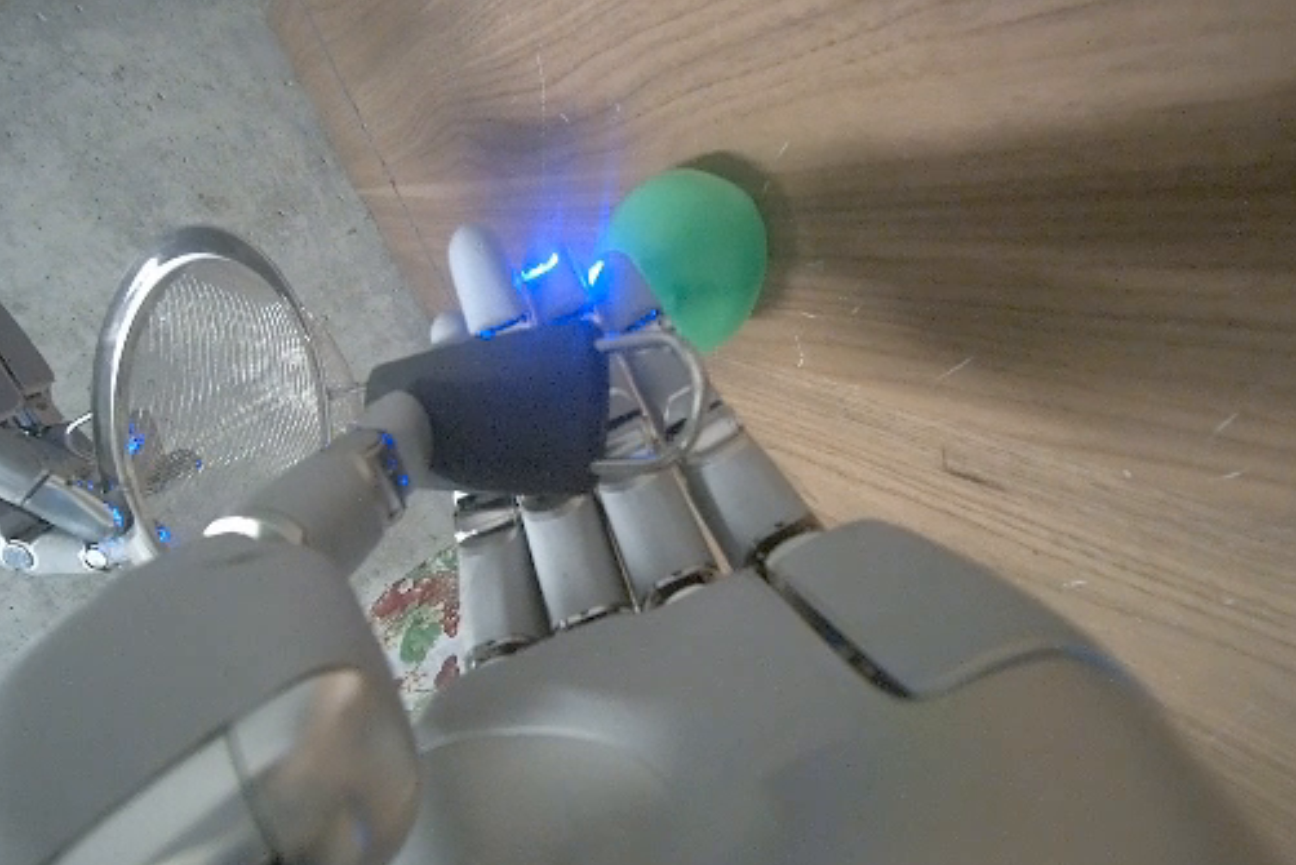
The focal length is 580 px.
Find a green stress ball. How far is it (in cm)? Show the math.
Position in the image: (688, 231)
Endpoints: (645, 183), (751, 309)
Apparent span = sqrt((751 - 645)^2 + (309 - 183)^2) = 165 px
Physical span ≈ 6.1 cm
Distance from the camera = focal length * physical span / apparent span = 580 * 6.1 / 165 = 21.4 cm
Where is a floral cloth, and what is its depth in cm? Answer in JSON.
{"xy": [414, 615], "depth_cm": 96.4}
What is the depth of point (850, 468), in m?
0.278
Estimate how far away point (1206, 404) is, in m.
0.149
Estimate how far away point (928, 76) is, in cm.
16.0
